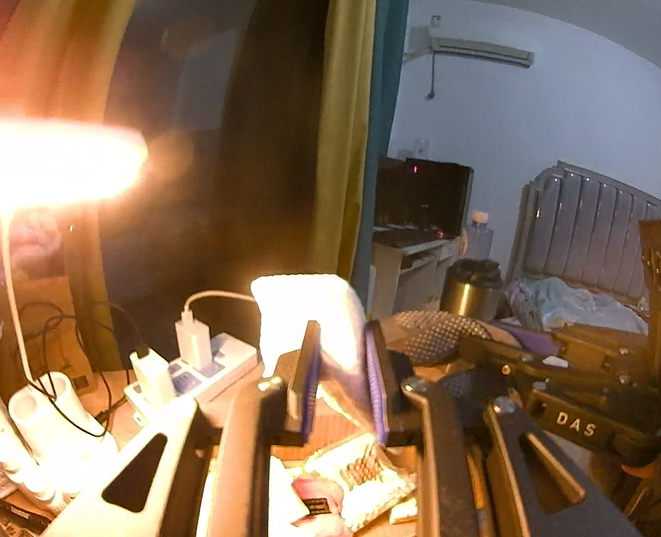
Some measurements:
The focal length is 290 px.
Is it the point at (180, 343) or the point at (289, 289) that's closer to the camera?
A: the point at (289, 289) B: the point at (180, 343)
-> A
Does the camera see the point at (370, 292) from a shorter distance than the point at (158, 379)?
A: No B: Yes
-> A
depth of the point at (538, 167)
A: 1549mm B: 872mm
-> A
